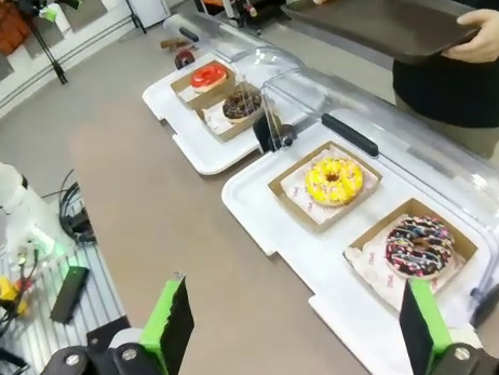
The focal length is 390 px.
[request] One person says the chocolate donut @ (419,243) is left of the yellow donut @ (335,178) in the camera view; another says right. Which word did the correct person use: left or right? Answer in JSON.
[reply] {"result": "right"}
[request] From the camera's angle, does the yellow donut @ (335,178) head right if it's pushed at the chocolate donut @ (419,243)? Answer in JSON.
[reply] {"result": "yes"}
[request] If you pan a magnifier upward starting at the photo's bottom edge, which of the chocolate donut @ (419,243) or the yellow donut @ (335,178) does it pass over first? Answer in JSON.
[reply] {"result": "the chocolate donut"}
